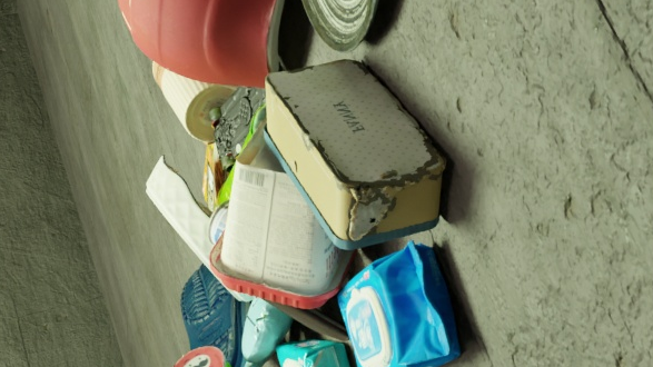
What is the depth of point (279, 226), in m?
0.800
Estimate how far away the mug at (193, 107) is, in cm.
116.4
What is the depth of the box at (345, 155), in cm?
76.7
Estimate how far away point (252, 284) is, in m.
0.943
